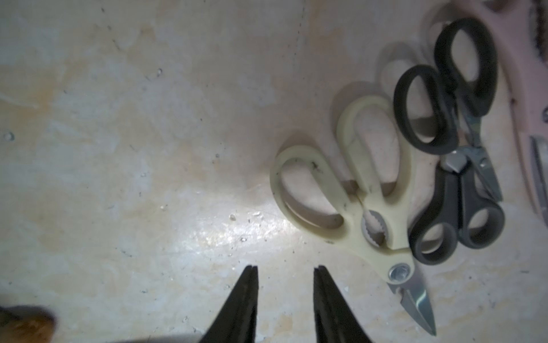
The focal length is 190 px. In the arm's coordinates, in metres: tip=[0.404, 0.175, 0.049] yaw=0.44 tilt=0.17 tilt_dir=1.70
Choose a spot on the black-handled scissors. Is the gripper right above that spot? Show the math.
Black-handled scissors: at (457, 201)
Spot straight below the gripper: (274, 232)
Offset right in the picture ≈ 0.120 m
Offset up in the picture ≈ 0.021 m
Picture right, in the arm's axes = (cos(yaw), sin(yaw)) = (cos(0.44), sin(0.44)) = (0.905, 0.426)
Picture up, in the arm's axes = (-sin(yaw), cos(yaw)) = (-0.426, 0.905)
Move = offset right × picture right + offset up × picture up = 0.120 × (0.905, 0.426) + 0.021 × (-0.426, 0.905) = (0.100, 0.070) m
New position = tip + move = (0.404, 0.175) + (0.100, 0.070) = (0.504, 0.245) m
Distance to move = √(0.100² + 0.070²) = 0.122 m
Lined up (within 0.02 m)? 0.122 ≥ 0.02, so no
